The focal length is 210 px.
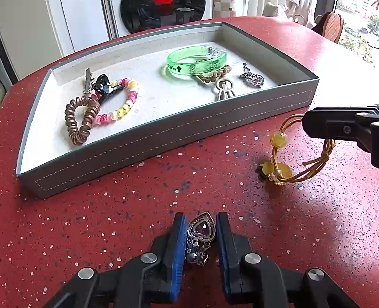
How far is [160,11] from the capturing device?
98.6 centimetres

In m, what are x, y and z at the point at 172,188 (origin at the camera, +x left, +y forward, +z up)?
(0.012, 0.147, -0.025)

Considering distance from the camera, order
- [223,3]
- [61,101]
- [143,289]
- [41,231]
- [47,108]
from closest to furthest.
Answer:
[143,289]
[41,231]
[47,108]
[61,101]
[223,3]

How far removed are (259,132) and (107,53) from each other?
0.247 meters

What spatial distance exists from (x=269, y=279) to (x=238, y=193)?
0.081m

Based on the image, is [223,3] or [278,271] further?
[223,3]

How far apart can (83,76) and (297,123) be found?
0.298m

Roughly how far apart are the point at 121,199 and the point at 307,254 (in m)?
0.136

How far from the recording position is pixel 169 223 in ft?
0.426

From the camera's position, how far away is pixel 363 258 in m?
0.096

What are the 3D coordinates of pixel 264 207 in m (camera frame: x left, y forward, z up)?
(-0.051, 0.133, -0.036)

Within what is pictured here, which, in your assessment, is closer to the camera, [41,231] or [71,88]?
[41,231]

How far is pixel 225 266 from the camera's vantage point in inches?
2.99

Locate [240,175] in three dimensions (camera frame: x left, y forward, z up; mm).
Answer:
(-38, 150, -16)

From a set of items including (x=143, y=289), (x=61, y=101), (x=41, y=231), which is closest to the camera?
(x=143, y=289)

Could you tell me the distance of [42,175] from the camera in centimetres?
12.7

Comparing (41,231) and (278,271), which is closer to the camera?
(278,271)

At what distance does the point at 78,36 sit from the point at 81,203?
3.968 feet

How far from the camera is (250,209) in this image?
0.133 m

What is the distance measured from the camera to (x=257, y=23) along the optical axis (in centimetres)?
41.7

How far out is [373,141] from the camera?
58mm

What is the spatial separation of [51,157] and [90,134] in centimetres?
4.7

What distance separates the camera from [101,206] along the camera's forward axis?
14.1 centimetres
